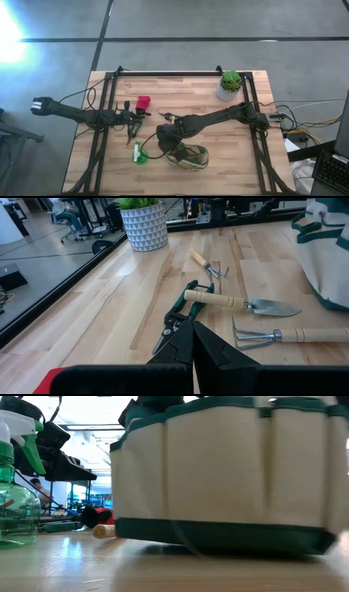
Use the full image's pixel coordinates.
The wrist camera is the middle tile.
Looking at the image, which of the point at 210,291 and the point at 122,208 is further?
the point at 122,208

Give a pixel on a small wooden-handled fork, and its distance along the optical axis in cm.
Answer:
(209, 264), 40.3 cm

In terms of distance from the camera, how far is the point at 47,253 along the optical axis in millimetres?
3801

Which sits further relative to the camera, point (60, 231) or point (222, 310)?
point (60, 231)

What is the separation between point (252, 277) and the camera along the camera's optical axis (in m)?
0.354

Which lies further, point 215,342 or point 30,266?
point 30,266

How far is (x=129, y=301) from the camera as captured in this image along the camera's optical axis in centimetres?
35.0

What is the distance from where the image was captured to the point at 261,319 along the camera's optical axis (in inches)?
10.22

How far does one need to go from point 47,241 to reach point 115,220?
1.933 metres

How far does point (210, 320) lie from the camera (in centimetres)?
27.4

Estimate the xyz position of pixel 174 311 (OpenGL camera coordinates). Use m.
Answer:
(-0.002, -0.022, -0.292)

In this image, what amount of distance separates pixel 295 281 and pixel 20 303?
2.981m

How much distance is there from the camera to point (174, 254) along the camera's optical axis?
1.675ft

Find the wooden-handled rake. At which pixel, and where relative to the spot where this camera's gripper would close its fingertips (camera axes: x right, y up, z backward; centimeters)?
[283,335], offset (12.3, -2.8, -10.6)

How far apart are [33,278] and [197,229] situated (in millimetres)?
3256

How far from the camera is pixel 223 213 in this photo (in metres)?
0.639

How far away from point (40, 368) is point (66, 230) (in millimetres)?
5924

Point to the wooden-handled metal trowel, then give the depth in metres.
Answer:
(248, 302), 0.272 metres

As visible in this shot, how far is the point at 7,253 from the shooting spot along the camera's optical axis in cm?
414.7

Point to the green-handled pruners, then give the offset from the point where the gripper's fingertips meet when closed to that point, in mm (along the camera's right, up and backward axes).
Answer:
(178, 316), offset (-5, -10, -171)

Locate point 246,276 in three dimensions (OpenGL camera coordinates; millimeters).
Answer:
(143, 43, -359)
